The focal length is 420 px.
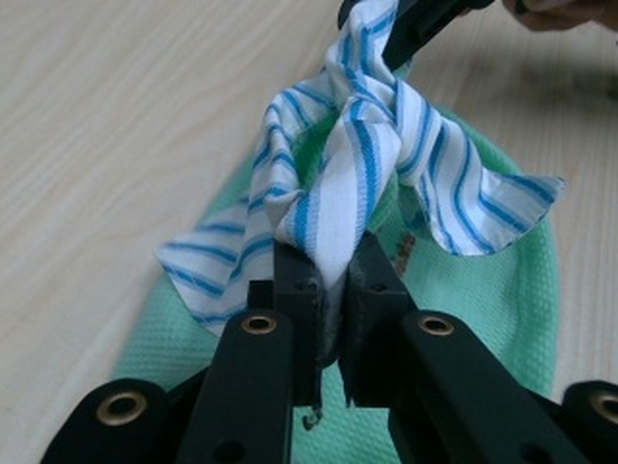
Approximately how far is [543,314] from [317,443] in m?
0.103

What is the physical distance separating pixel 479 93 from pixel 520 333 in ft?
0.487

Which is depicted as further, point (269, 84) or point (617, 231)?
point (269, 84)

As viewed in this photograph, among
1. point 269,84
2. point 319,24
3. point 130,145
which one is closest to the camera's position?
point 130,145

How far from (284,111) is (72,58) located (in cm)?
17.5

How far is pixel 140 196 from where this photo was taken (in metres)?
0.185

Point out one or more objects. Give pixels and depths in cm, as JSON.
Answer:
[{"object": "green cloth", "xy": [493, 310], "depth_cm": 17.5}, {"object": "striped strip", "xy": [367, 136], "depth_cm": 9.3}]

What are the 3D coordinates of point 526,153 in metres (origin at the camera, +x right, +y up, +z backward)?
(0.115, 0.042, -0.229)

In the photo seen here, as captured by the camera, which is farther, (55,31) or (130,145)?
(55,31)

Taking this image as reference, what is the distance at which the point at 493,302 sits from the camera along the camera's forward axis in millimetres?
178

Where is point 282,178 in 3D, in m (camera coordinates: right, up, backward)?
(-0.007, 0.013, -0.104)

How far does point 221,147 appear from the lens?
0.678 feet

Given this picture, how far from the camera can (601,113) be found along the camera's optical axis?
0.255m

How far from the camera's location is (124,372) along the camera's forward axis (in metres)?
0.142

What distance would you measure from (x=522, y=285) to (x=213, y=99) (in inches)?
6.93

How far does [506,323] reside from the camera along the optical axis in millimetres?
173

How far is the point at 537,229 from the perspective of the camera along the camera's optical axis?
19.4 cm

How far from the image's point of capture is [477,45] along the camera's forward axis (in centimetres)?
28.0
